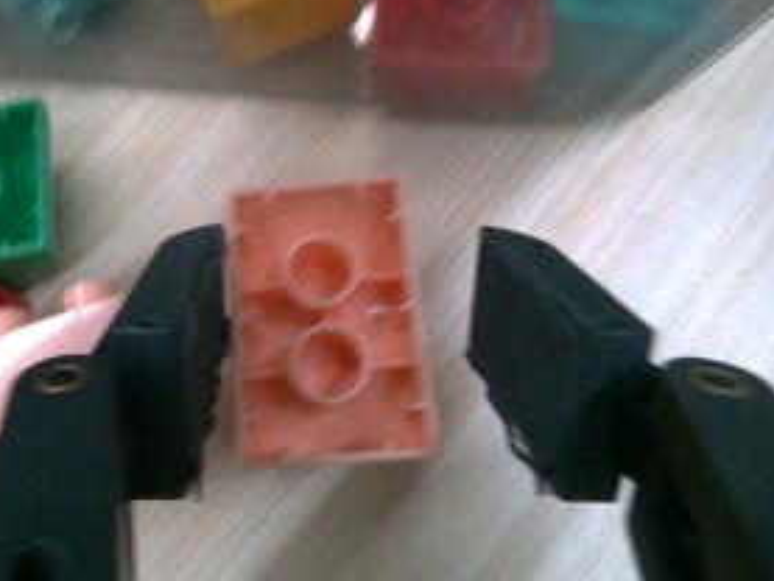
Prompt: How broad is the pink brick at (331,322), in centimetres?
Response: 2.8 centimetres

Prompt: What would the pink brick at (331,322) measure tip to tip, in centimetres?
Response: 4.2 centimetres

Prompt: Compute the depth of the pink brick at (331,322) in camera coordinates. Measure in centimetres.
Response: 9.3 centimetres

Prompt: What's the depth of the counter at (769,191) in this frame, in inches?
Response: 5.0 inches

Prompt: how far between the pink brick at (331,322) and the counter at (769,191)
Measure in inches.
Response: 4.1 inches

